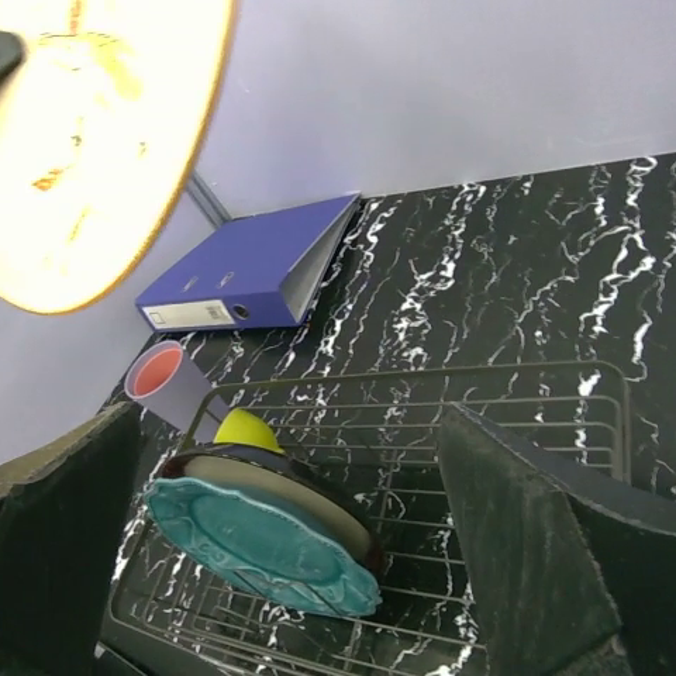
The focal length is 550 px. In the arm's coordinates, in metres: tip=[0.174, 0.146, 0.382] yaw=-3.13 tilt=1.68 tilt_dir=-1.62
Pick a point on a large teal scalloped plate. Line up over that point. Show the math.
Large teal scalloped plate: at (258, 541)
Going straight down, the gripper lands: below the image
Gap right in the image: about -0.192 m
Gap up in the image: about 0.139 m
Image right, in the arm's axes = (cos(yaw), sin(yaw)) = (cos(-3.13), sin(-3.13)) = (-1.000, -0.012)
Image up, in the arm's axes = (-sin(yaw), cos(yaw)) = (0.012, -1.000)
Move = gap right * image right + gap up * image up = -0.192 * (-1.000, -0.012) + 0.139 * (0.012, -1.000) = (0.194, -0.137) m
Target = tip + move = (0.174, 0.146) + (0.194, -0.137) = (0.368, 0.009) m
Length of the move = sqrt(0.194^2 + (-0.137)^2) = 0.237 m
Lined up before the move (within 0.02 m)? 0.237 >= 0.02, so no
